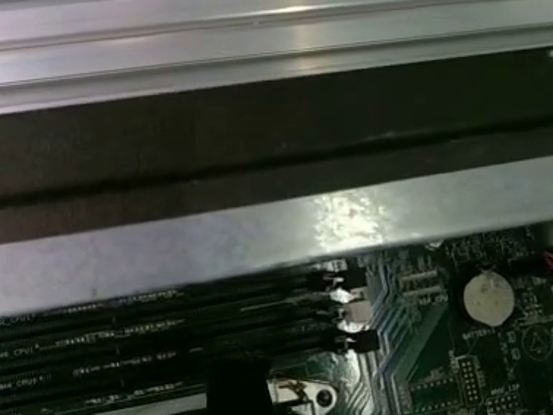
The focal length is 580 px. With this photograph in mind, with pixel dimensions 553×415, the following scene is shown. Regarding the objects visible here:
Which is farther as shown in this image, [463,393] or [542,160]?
[463,393]

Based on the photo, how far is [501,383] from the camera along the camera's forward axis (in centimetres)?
23.0

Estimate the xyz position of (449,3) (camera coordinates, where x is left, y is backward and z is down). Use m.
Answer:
(-0.080, -0.273, -0.095)

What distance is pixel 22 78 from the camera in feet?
0.726

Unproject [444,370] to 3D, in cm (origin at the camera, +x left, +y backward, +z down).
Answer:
(-6.0, -22.5, 5.9)

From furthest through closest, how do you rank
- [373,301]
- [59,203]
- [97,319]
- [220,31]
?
[220,31] → [373,301] → [97,319] → [59,203]

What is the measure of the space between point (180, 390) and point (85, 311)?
42 mm

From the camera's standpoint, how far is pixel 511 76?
0.210ft

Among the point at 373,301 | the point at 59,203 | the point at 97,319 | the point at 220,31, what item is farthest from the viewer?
the point at 220,31

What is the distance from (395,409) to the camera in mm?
219

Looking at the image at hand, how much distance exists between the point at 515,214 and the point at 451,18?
232 millimetres

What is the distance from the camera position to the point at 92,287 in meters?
0.053

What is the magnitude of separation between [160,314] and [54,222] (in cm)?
15.2

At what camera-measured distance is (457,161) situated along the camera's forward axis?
0.207 feet

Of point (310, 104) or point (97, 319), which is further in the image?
point (97, 319)

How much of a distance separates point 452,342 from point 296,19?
14.5 centimetres

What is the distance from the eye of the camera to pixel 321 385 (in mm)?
212

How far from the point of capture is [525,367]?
0.767 feet

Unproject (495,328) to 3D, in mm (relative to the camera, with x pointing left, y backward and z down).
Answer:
(-81, -232, 44)

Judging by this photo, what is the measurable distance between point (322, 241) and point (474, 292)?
18.1 centimetres

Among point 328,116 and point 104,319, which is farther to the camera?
point 104,319

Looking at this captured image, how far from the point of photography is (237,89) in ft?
0.185
